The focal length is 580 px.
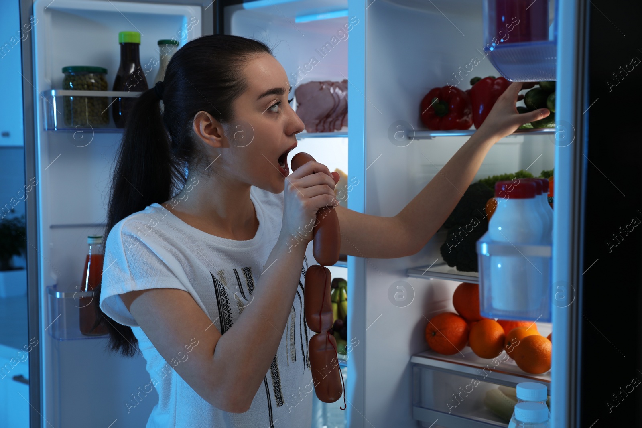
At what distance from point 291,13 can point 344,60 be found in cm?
29

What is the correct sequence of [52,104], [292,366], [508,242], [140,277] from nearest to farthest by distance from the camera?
[508,242] < [140,277] < [292,366] < [52,104]

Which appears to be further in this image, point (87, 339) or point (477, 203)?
point (87, 339)

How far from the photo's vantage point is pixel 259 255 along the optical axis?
1187 mm

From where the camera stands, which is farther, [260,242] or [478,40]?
[478,40]

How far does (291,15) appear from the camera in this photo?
1.65m

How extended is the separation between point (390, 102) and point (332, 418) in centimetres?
103

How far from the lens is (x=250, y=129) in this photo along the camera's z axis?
1.05 metres

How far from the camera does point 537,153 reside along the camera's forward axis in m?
1.60

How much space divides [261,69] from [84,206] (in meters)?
0.84

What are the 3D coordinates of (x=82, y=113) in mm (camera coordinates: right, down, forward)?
(-623, -262, 1516)

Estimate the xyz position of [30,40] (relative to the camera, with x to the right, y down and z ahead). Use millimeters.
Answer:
(-752, -448, 1500)

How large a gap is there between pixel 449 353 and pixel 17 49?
4.44ft

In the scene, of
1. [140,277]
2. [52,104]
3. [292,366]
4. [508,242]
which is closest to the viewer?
[508,242]

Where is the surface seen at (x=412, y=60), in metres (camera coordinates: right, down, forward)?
(0.22, -0.38, 1.43)

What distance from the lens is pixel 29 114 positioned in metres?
1.52

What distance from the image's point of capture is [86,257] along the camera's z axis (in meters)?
1.58

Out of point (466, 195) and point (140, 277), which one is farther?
point (466, 195)

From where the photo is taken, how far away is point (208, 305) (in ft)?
3.58

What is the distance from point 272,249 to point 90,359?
0.87 meters

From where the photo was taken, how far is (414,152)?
1464mm

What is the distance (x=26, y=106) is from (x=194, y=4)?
524 mm

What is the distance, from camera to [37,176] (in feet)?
5.03
